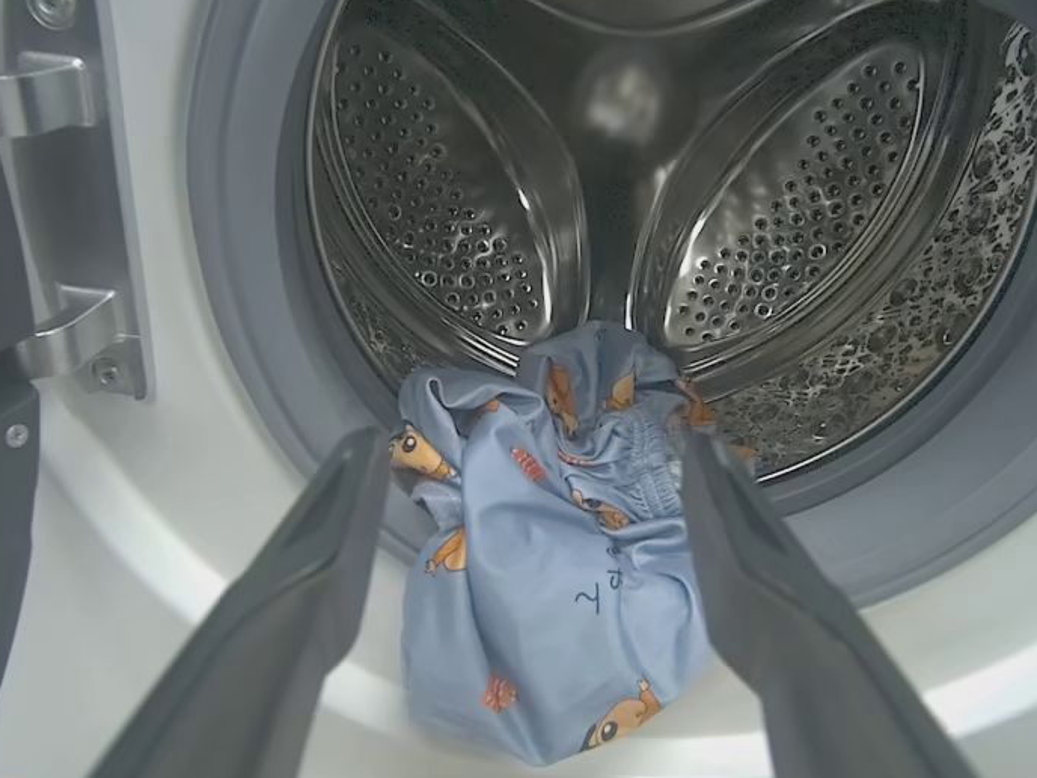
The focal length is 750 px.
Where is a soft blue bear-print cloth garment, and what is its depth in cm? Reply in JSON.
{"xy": [553, 612], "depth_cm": 29.4}
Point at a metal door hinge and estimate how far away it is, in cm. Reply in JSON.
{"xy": [38, 107], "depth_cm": 19.9}
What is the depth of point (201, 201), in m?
0.237
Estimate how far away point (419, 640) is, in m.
0.293
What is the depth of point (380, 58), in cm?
52.9
